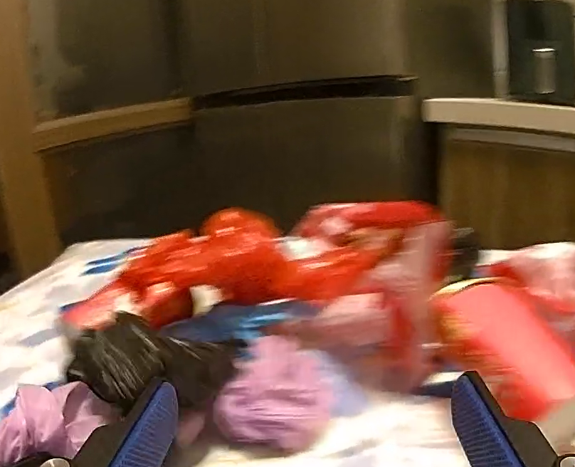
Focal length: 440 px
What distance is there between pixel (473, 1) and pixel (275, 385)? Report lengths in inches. Roughly 48.7 inches.
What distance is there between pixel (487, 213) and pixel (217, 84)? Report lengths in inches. Roughly 31.0 inches.
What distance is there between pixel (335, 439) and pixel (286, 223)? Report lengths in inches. Roughly 36.4 inches.
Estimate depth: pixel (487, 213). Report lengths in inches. Pixel (487, 213) sits about 34.4 inches away.
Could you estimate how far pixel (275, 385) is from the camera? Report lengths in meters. The depth is 0.207 meters.
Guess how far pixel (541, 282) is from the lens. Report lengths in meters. Roughly 0.241 meters.
